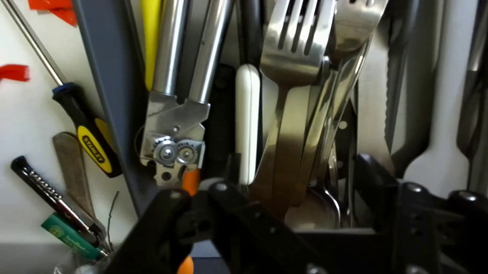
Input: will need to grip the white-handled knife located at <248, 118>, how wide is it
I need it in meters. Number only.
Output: 0.020
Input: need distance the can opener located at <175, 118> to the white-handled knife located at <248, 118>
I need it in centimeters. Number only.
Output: 5.9
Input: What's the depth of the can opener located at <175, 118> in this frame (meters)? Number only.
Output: 0.228
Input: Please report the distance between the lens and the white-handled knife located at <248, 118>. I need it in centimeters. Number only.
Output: 23.2
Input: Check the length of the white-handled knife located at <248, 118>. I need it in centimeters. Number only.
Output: 10.9
